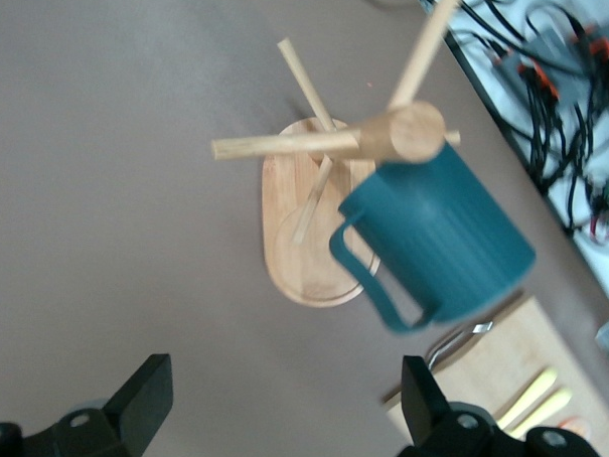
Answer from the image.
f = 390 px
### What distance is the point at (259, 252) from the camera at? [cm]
45.5 centimetres

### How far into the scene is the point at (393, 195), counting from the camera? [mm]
215 millimetres

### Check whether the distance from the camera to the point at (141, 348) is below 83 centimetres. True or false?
true

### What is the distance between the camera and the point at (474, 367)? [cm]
50.0 centimetres

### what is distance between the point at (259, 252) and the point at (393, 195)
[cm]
26.4 centimetres

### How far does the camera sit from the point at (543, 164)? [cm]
46.7 centimetres

